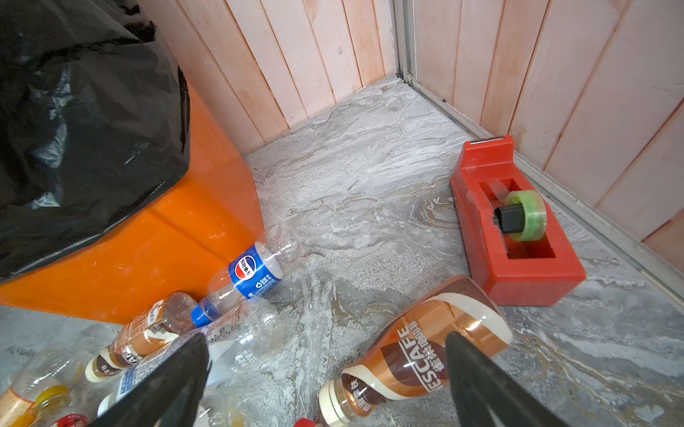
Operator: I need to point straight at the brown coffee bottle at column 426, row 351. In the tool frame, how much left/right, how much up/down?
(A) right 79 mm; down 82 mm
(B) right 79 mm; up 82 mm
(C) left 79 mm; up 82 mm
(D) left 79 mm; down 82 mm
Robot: A
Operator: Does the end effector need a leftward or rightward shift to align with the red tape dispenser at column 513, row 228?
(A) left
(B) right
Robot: B
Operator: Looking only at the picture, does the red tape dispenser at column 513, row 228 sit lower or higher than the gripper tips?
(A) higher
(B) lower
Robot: A
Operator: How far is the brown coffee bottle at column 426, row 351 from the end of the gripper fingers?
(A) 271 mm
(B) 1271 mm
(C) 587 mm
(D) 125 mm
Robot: D
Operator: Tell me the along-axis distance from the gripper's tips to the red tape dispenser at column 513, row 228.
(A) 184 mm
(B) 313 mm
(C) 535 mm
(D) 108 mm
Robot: D
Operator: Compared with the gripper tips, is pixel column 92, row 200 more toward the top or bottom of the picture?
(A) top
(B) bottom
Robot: A
